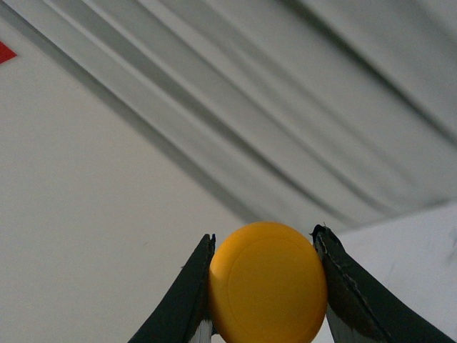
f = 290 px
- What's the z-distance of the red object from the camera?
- ~0.851 metres
